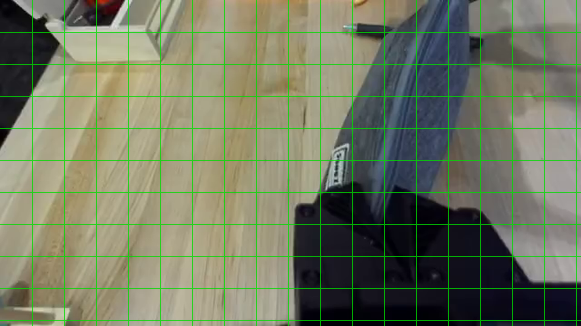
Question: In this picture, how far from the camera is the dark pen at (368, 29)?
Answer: 35.7 centimeters.

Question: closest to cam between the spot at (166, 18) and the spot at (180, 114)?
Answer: The spot at (180, 114).

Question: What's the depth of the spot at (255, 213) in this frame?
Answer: 27.5 centimeters.

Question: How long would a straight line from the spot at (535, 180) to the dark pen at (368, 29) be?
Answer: 21.5 centimeters.

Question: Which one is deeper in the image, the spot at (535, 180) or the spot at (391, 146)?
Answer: The spot at (535, 180).

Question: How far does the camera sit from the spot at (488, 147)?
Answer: 28.1 centimeters.

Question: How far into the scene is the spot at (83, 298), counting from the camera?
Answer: 25.5 centimeters.

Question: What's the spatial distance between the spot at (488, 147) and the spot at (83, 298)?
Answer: 35.0 centimeters.

